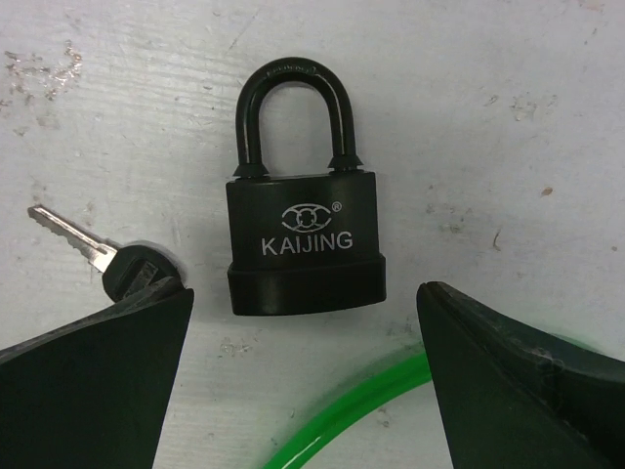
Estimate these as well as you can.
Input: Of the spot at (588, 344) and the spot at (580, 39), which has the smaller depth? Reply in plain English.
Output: The spot at (580, 39) is closer.
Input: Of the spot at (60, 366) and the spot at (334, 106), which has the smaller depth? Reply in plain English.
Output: The spot at (60, 366) is closer.
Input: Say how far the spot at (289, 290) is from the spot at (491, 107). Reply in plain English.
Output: It comes to 10.6 centimetres.
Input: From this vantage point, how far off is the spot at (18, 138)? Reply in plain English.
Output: 15.5 centimetres or so.
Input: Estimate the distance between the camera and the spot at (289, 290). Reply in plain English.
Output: I'd say 14.8 centimetres.
